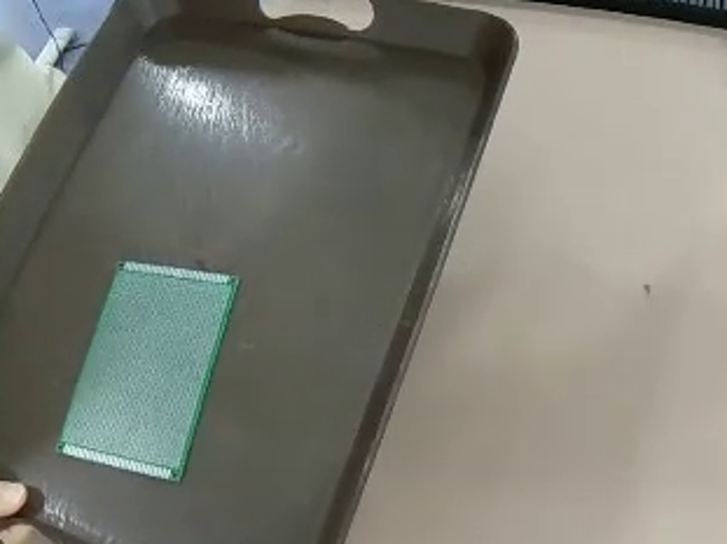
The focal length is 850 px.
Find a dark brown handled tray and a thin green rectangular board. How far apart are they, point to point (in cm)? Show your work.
Dark brown handled tray: pixel (293, 152), depth ≈ 55.0 cm
Thin green rectangular board: pixel (164, 316), depth ≈ 52.4 cm
Offset in the image plane ≈ 13.4 cm
Depth offset = 55.0 − 52.4 = 2.6 cm
Distance = √(offset in the image plane² + depth offset²) = √(13.4² + 2.6²) = 13.6 cm
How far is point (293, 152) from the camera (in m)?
0.55
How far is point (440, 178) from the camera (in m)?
0.52
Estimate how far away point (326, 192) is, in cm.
53.3
